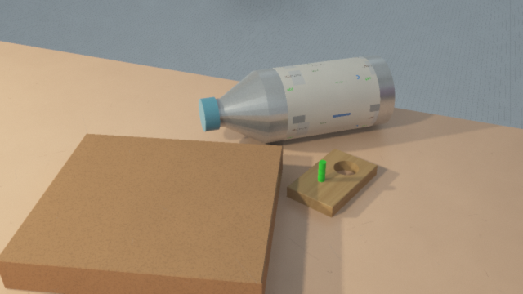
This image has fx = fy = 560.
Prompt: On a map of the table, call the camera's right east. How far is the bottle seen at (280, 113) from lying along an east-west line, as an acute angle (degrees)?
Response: 17°.

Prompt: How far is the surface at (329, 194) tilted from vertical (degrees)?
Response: 90°.

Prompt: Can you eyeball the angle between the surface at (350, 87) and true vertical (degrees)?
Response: 39°.

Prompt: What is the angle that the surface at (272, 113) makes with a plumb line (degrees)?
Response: 18°.

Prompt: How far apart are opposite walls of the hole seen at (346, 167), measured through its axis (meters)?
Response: 0.02 m.

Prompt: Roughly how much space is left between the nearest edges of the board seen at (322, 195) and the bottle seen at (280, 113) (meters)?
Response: 0.02 m.

